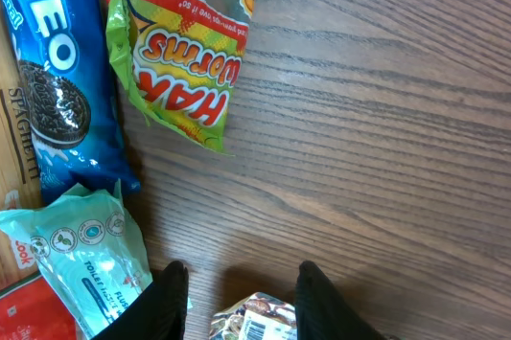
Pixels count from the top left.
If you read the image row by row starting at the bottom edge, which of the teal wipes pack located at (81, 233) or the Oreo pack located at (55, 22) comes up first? the teal wipes pack
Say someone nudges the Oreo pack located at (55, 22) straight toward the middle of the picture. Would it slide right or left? right
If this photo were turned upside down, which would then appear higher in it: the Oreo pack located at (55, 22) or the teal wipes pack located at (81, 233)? the teal wipes pack
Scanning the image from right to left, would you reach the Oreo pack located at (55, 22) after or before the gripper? after
